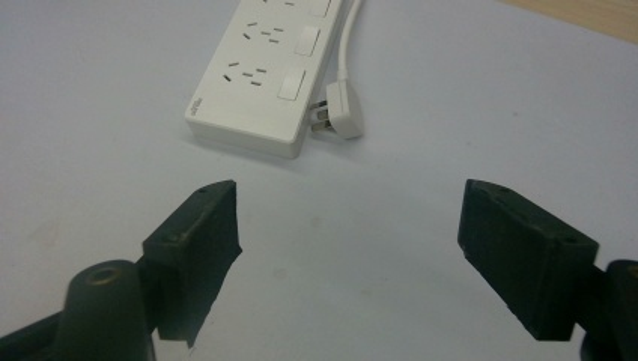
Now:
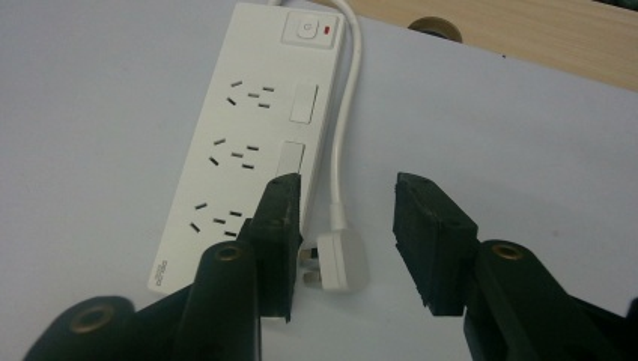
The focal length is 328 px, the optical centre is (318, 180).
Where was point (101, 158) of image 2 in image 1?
[148, 44]
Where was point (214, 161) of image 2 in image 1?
[246, 36]
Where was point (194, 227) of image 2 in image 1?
[226, 78]
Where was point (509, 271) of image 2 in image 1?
on the gripper
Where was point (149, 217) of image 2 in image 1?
[184, 85]
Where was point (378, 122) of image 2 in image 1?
[377, 32]
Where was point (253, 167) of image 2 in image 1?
[278, 42]
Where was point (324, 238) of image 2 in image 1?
[331, 85]
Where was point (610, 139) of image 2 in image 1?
[557, 54]
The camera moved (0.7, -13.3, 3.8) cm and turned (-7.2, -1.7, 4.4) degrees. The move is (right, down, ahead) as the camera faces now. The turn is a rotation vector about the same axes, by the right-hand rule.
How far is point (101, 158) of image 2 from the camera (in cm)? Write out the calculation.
In image 1: (148, 44)
Lens distortion: small
Corrected for the turn = (148, 44) rotated by (7.2, 1.7, -4.4) degrees = (139, 10)
Parallax in y = 10 - 158 = -148 px
Pixels from centre = 10 - 180 = -170 px
Depth = (focal length × move down - pixels from centre × move ahead) / parallax = (328 × (-13.3) - (-170) × 3.8) / (-148) = (-4362.4 - (-646)) / (-148) = -3716.4 / (-148) = 25.1 cm
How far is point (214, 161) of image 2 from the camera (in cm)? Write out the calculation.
In image 1: (246, 36)
Lens distortion: small
Corrected for the turn = (246, 36) rotated by (7.2, 1.7, -4.4) degrees = (239, -9)
Parallax in y = -9 - 161 = -170 px
Pixels from centre = -9 - 180 = -189 px
Depth = (focal length × move down - pixels from centre × move ahead) / parallax = (328 × (-13.3) - (-189) × 3.8) / (-170) = (-4362.4 - (-718.2)) / (-170) = -3644.2 / (-170) = 21.4 cm
